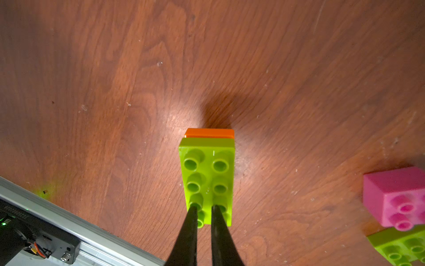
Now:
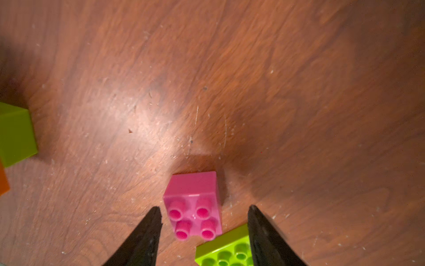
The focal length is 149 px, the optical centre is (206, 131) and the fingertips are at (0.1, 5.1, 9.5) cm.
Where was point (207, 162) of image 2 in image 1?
[408, 159]
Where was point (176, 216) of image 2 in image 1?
[407, 210]
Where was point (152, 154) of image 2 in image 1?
[348, 158]
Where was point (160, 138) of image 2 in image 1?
[362, 144]
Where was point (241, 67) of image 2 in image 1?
out of view
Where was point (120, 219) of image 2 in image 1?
[292, 217]
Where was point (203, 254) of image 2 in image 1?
[385, 242]
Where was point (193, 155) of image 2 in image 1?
[394, 155]
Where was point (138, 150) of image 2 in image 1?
[335, 157]
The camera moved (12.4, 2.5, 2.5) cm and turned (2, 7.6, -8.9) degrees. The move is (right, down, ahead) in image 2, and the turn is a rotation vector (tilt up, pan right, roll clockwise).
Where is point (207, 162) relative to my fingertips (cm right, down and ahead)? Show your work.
In image 1: (408, 159)
Lens distortion: small
Without the rotation = (408, 159) rotated by (-2, -7.6, 8.9) degrees = (356, 185)
Parallax in x = 356 − 207 = 149 px
Pixels from centre = 356 − 206 = 150 px
Depth = (focal length × move right − pixels from centre × move ahead) ÷ parallax = (149 × 12.4 − 150 × 2.5) ÷ 149 = (1847.6 − 375) ÷ 149 = 1472.6 ÷ 149 = 9.9 cm
Right of the camera = (x − centre x) × depth ÷ focal length = (207 − 206) × 9.9 ÷ 149 = 0.1 cm
Down from the camera = (y − centre y) × depth ÷ focal length = (162 − 131) × 9.9 ÷ 149 = 2.1 cm
From the fingertips = (right, down, depth) − fingertips = (0.1, 2.1, 9.9) − (0.1, 5.1, 9.5) = (0.0, -3.0, 0.4) cm
Between the fingers? no
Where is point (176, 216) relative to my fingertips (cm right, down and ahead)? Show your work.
In image 1: (407, 210)
Lens distortion: small
Without the rotation = (407, 210) rotated by (-2, -7.6, 8.9) degrees = (350, 230)
Parallax in x = 350 − 176 = 174 px
Pixels from centre = 350 − 206 = 144 px
Depth = (focal length × move right − pixels from centre × move ahead) ÷ parallax = (149 × 12.4 − 144 × 2.5) ÷ 174 = (1847.6 − 360) ÷ 174 = 1487.6 ÷ 174 = 8.5 cm
Right of the camera ≈ -1.7 cm
Down from the camera ≈ 4.6 cm
From the fingertips = (right, down, depth) − fingertips = (-1.7, 4.6, 8.5) − (0.1, 5.1, 9.5) = (-1.8, -0.5, -1.0) cm
Between the fingers? yes
